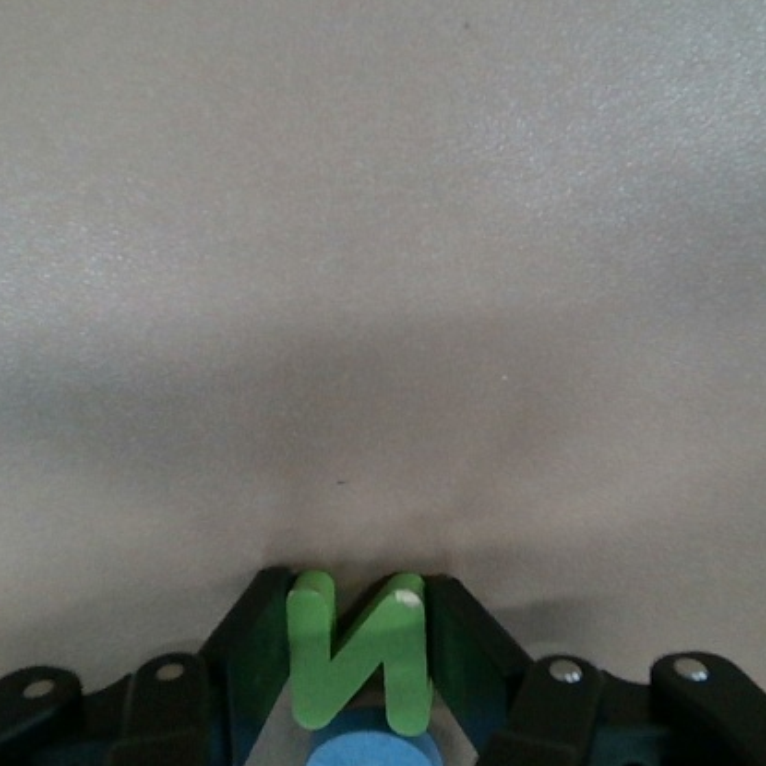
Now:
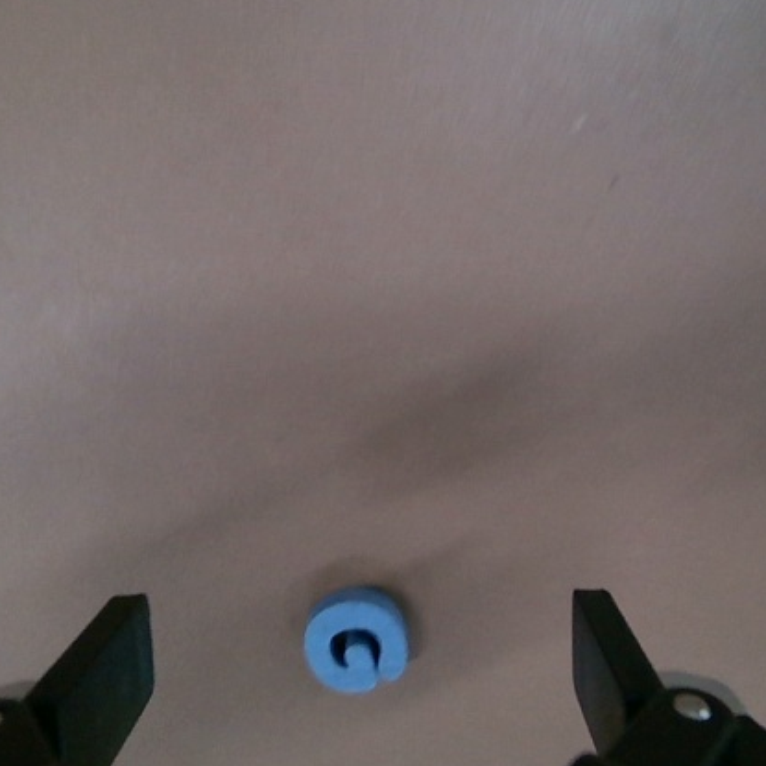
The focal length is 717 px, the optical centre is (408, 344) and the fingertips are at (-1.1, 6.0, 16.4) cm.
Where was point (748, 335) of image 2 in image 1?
out of view
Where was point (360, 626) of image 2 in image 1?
out of view
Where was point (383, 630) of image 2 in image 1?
out of view
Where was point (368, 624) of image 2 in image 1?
[385, 764]
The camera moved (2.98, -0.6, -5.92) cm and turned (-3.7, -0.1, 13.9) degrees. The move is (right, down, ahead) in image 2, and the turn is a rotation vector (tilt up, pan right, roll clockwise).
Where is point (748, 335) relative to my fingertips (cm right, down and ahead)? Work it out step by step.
In image 1: out of view, so can't triangulate
Depth by eye ≈ 20.3 cm
Right of the camera = (x - centre x) × depth / focal length = (748 - 408) × 20.3 / 717 = 9.6 cm
Down from the camera = (y - centre y) × depth / focal length = (335 - 344) × 20.3 / 717 = -0.3 cm
From the fingertips = (right, down, depth) - fingertips = (9.6, -0.3, 20.3) - (-1.1, 6.0, 16.4) = (10.7, -6.3, 3.9) cm
Would the fingertips close on that exact spot? no
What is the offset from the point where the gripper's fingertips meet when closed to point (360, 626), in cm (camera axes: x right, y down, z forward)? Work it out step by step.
In image 1: out of view, so can't triangulate
Depth by eye ≈ 21.4 cm
Right of the camera = (x - centre x) × depth / focal length = (360 - 408) × 21.4 / 717 = -1.4 cm
Down from the camera = (y - centre y) × depth / focal length = (626 - 344) × 21.4 / 717 = 8.4 cm
From the fingertips = (right, down, depth) - fingertips = (-1.4, 8.4, 21.4) - (-1.1, 6.0, 16.4) = (-0.3, 2.4, 5.0) cm
Would the fingertips close on that exact spot? no
